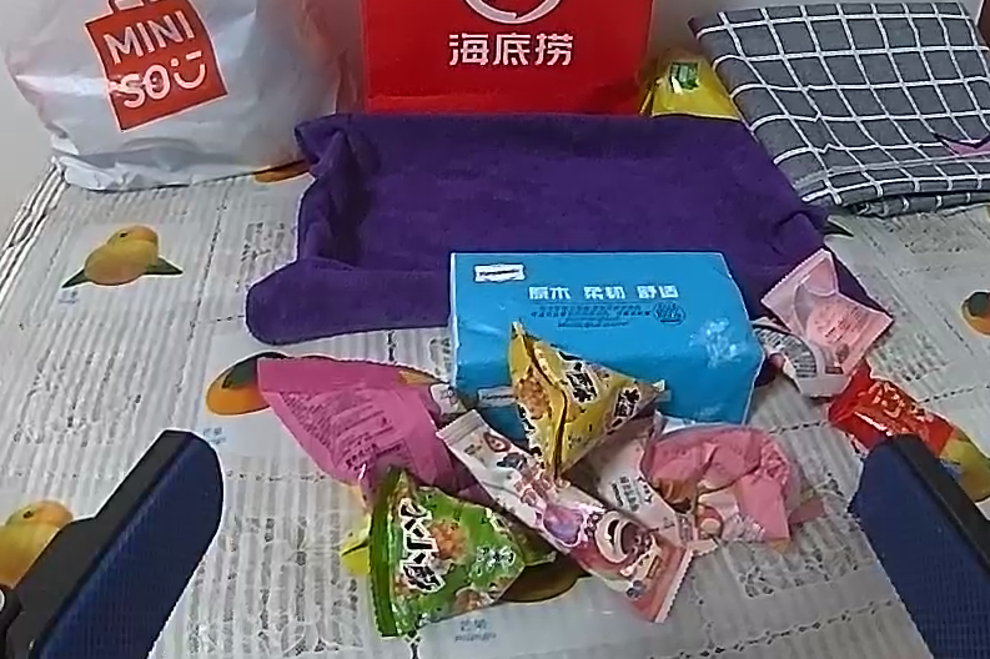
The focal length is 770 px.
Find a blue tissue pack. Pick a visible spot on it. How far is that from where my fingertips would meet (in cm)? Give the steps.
Where the fingertips would meet: at (539, 419), depth ≈ 13.1 cm
Blue tissue pack: at (642, 313), depth ≈ 38.3 cm
Ahead = object depth − fingertip depth = 38.3 − 13.1 = 25.2 cm
Right of the fingertips ≈ 5.1 cm
Down from the fingertips ≈ 1.3 cm
Distance = √(ahead² + right² + down²) = √(25.2² + 5.1² + 1.3²) = 25.7 cm
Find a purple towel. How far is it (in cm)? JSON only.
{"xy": [406, 190], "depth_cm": 57.1}
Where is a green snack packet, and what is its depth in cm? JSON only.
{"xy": [441, 556], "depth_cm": 28.0}
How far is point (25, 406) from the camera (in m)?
0.361
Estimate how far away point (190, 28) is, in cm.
49.1
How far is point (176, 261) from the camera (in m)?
0.483
